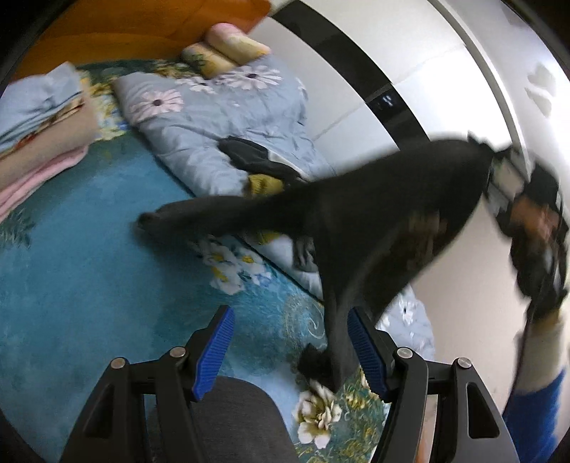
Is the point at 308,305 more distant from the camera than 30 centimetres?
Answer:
Yes.
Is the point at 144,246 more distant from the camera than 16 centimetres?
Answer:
Yes.
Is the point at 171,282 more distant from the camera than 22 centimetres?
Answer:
Yes.
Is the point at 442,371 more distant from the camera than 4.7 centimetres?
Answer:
Yes.
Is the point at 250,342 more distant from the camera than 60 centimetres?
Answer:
No.
